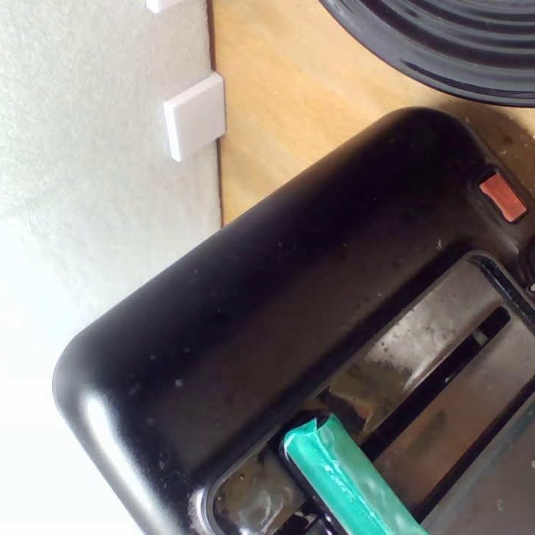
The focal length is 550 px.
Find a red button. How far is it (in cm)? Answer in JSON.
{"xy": [497, 188], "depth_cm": 22.5}
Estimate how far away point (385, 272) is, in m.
0.203
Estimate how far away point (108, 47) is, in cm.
33.7
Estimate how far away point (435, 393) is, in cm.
19.6
